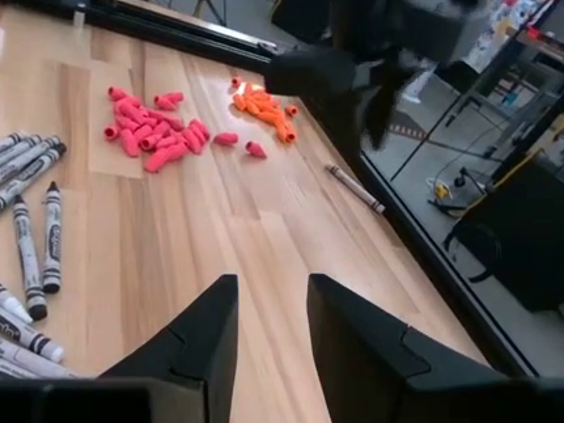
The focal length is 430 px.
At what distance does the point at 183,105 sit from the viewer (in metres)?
0.450

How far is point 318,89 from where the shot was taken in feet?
0.978

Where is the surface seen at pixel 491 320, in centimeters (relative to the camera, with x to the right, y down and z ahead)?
(16.3, 8.5, 34.9)

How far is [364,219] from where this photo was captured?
430 millimetres

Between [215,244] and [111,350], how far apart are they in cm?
11.4

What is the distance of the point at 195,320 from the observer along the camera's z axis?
7.5 centimetres

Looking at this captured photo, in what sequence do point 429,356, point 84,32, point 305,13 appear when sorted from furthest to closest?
1. point 305,13
2. point 84,32
3. point 429,356

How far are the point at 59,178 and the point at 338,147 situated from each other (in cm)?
34.0

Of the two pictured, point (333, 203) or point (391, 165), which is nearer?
point (333, 203)

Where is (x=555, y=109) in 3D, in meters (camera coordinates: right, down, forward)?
(1.655, -0.622, 2.765)

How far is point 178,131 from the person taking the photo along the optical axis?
0.393 metres

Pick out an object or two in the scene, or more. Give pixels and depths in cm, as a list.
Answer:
- lone grey crayon [356, 186]: 46.2 cm

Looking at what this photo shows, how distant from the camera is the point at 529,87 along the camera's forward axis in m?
3.565

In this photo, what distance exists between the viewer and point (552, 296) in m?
2.008

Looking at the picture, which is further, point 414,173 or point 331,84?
point 414,173

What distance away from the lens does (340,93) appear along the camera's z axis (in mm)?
310

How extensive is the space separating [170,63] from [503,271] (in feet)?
6.628

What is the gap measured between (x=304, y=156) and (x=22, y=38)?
1.051 feet
